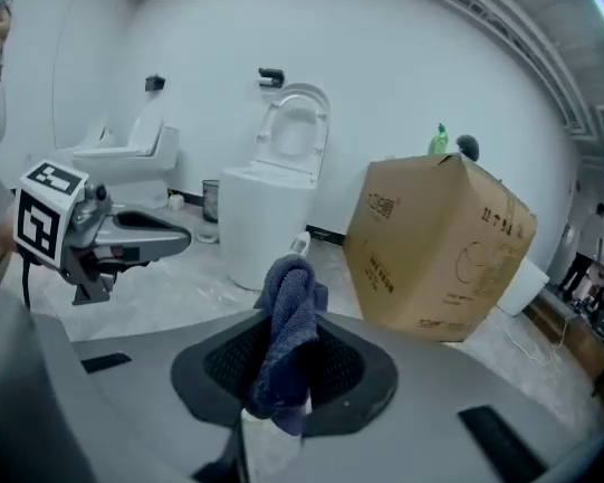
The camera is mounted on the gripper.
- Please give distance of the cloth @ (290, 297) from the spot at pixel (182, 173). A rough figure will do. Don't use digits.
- One thousand five hundred forty-four millimetres.
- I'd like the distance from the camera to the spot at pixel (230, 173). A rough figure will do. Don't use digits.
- Four hundred twenty-two millimetres.
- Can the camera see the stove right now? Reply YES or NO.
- NO.
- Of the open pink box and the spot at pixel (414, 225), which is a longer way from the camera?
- No open pink box in this image.
